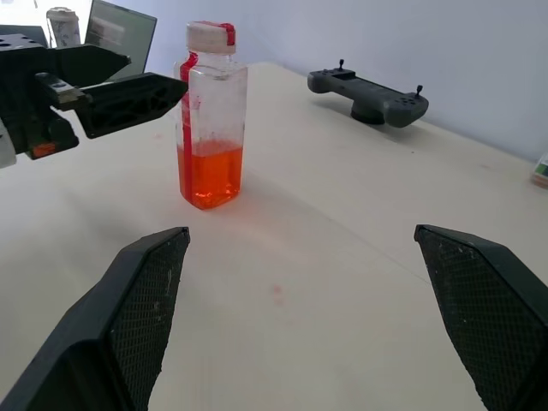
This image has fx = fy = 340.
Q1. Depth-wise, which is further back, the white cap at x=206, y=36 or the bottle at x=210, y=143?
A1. The bottle.

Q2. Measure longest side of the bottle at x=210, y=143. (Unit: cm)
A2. 16.0 cm.

